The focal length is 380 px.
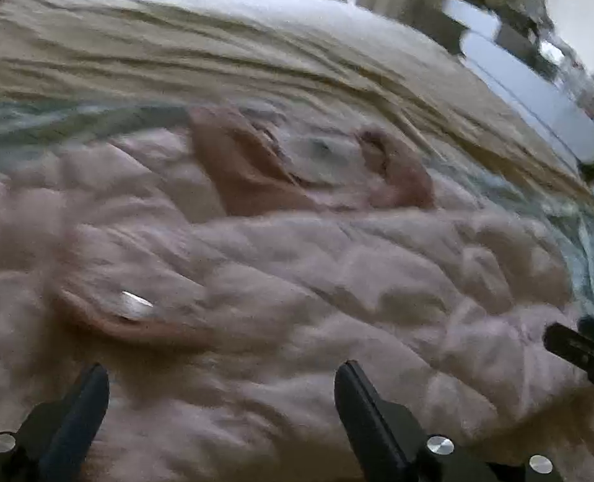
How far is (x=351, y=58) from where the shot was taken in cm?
69.3

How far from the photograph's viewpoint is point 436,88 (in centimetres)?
74.9

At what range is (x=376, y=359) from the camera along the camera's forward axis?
174 mm

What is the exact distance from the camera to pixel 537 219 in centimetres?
48.7

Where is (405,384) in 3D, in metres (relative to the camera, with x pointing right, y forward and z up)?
(0.055, 0.171, -0.067)

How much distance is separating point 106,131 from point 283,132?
6.61 inches

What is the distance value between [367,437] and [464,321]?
15.6 cm

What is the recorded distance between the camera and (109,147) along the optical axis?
0.872ft

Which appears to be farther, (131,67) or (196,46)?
(196,46)

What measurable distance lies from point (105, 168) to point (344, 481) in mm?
250

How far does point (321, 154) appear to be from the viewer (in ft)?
1.156

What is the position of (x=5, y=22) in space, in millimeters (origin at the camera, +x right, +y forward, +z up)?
(-572, 530, 491)

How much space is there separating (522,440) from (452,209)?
0.749ft

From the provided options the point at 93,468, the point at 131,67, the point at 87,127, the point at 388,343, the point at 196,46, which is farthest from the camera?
the point at 196,46

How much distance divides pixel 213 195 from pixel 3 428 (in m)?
0.199

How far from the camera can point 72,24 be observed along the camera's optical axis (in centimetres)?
55.1

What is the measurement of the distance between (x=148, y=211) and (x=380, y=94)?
17.80 inches

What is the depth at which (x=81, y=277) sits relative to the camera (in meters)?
0.150

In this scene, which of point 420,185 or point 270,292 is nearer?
point 270,292

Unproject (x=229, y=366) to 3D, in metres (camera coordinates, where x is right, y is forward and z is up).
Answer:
(-0.028, 0.157, -0.054)

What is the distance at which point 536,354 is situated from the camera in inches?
8.98

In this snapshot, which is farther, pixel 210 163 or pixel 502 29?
pixel 502 29

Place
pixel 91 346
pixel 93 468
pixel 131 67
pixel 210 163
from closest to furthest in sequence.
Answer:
pixel 93 468 → pixel 91 346 → pixel 210 163 → pixel 131 67
